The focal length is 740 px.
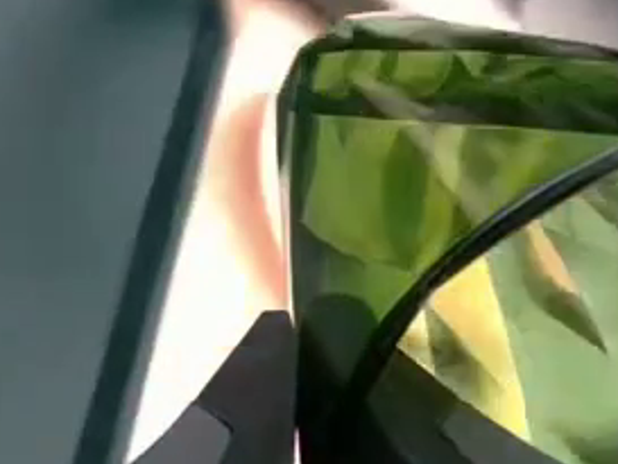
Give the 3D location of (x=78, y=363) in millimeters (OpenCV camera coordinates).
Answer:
(-115, 65, 355)

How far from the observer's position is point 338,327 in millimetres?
92

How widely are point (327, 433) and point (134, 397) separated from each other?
30.1 cm

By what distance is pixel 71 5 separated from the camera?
413mm

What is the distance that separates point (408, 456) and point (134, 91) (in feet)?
1.28

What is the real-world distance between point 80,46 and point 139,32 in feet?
0.15

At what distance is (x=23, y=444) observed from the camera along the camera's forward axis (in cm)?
32.7

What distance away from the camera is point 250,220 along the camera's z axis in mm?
455

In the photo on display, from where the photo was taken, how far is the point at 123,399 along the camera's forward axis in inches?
14.29

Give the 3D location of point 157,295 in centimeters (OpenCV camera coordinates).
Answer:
(-8.2, 3.4, 38.8)

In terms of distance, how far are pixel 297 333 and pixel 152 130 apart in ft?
1.15

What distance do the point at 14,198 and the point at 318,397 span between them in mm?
310

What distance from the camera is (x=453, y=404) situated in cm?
7.7

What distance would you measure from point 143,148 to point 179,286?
0.08 m

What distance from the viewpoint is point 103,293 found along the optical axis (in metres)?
0.38

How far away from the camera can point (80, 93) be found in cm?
39.9

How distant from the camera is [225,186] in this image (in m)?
0.45

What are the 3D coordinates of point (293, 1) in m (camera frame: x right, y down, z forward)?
(-0.013, -0.171, 0.543)
